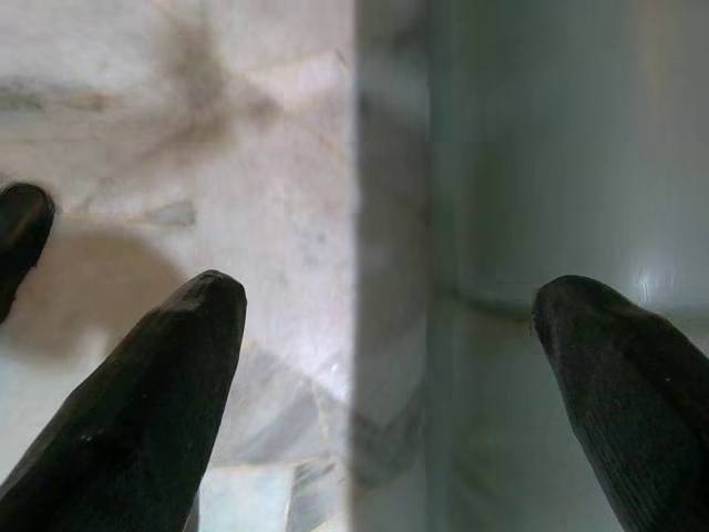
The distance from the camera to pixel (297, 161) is 67 centimeters.
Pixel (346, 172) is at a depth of 69 centimeters.
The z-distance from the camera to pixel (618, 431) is 7 centimeters.
